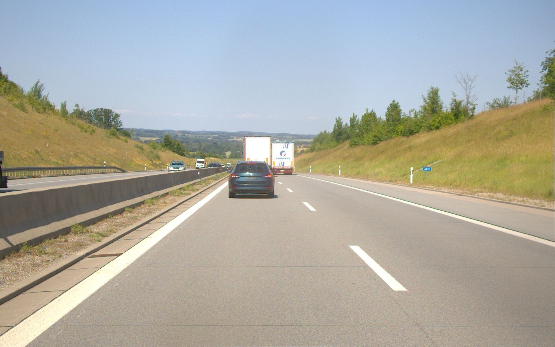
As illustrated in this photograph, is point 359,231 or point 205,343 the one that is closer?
point 205,343

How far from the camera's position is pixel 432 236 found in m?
19.7

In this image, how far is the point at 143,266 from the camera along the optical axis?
13904 mm

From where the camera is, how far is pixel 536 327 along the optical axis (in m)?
9.02

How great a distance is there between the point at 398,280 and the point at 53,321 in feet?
16.1

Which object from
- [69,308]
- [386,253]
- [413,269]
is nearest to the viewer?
[69,308]

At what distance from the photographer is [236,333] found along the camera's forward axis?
28.5 ft

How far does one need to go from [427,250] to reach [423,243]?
1.55 meters

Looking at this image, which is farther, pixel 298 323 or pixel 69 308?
pixel 69 308

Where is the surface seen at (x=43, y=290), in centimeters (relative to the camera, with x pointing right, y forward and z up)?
(-273, 1165, -141)

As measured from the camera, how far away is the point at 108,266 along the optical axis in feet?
46.3

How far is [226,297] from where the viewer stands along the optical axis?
35.4 feet

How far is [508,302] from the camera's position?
1061 centimetres

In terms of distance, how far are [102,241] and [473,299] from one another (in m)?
8.67

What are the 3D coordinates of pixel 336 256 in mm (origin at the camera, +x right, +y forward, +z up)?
(948, 15498, -1340)

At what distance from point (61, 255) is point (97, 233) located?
4.19 m

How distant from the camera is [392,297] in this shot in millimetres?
10967

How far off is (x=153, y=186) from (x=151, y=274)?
2028cm

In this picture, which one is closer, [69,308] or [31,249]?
[69,308]

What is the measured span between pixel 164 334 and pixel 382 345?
1.91 m

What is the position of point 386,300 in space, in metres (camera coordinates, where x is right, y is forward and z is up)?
(1.19, 10.69, -1.40)

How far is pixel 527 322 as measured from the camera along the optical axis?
30.5 feet

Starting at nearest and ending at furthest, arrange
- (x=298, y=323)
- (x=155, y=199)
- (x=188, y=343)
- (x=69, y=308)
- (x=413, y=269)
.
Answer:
(x=188, y=343)
(x=298, y=323)
(x=69, y=308)
(x=413, y=269)
(x=155, y=199)
